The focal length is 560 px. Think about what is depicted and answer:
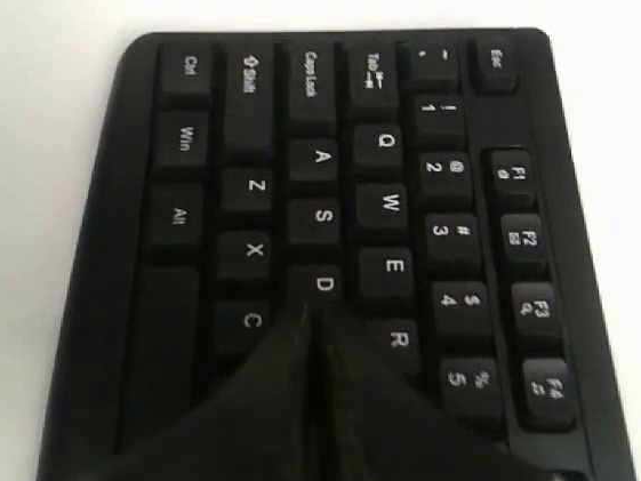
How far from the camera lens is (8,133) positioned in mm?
181

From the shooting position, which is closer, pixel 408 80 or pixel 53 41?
pixel 408 80

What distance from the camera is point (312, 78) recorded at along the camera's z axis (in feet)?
0.56

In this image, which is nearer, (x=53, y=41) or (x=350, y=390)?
(x=350, y=390)

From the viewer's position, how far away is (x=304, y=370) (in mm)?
89

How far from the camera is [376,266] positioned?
0.15 meters

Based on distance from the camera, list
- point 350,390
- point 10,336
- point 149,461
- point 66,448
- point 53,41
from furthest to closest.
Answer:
point 53,41
point 10,336
point 66,448
point 350,390
point 149,461

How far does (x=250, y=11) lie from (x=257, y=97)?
5.0 centimetres

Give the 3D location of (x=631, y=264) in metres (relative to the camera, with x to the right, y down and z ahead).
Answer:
(0.094, 0.007, 0.174)

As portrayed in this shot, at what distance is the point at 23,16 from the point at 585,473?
221 mm

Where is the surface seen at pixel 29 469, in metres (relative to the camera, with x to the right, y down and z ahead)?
(-0.077, 0.060, 0.152)

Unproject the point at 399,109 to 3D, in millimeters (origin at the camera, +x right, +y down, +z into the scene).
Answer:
(24, -40, 169)

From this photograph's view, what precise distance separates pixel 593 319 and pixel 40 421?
0.15 metres

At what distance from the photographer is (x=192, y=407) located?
14.2 cm

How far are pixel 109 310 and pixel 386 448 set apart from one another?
0.11 meters

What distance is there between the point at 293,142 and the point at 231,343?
0.195 feet

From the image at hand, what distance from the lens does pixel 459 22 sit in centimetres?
19.9

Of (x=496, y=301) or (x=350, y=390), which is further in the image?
(x=496, y=301)

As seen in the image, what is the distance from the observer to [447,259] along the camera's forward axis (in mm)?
152

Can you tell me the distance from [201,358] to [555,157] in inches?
4.51

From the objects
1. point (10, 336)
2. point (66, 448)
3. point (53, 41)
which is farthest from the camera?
point (53, 41)

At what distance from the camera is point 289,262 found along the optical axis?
0.504 feet

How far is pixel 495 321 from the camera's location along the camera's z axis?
150 mm
